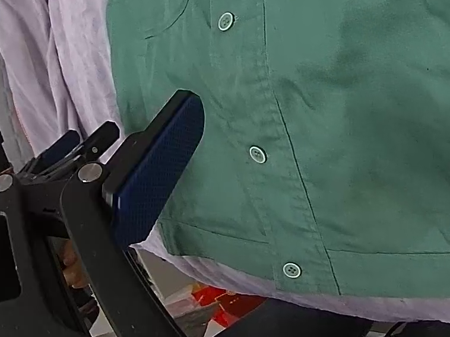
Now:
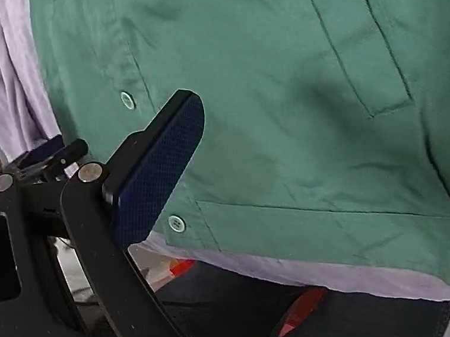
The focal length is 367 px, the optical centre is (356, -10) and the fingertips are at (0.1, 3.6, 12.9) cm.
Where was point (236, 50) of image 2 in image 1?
[427, 120]
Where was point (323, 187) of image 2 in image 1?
out of view
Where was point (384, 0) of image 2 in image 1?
out of view
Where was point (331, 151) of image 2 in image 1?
out of view
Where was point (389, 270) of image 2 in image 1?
out of view
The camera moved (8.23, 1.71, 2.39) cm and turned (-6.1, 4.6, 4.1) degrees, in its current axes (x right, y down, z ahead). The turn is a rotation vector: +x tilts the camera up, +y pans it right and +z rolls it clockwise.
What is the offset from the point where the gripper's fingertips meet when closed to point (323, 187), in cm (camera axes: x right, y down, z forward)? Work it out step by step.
Same point in image 1: out of view, so can't triangulate
Estimated depth ≈ 15.2 cm
Right of the camera ≈ -1.6 cm
Down from the camera ≈ 9.2 cm
Offset = (right, down, depth) − fingertips = (-1.6, 9.2, 15.2) − (0.1, 3.6, 12.9) = (-1.7, 5.6, 2.3) cm
Between the fingers? no
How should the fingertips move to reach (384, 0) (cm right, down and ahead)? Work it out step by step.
Same point in image 1: out of view, so can't triangulate
Estimated depth ≈ 13.3 cm
Right of the camera = (x − centre x) × depth / focal length = (384 − 356) × 13.3 / 367 = 1.0 cm
Down from the camera = (y − centre y) × depth / focal length = (0 − (-10)) × 13.3 / 367 = 0.4 cm
Offset = (right, down, depth) − fingertips = (1.0, 0.4, 13.3) − (0.1, 3.6, 12.9) = (0.9, -3.2, 0.4) cm
Between the fingers? no
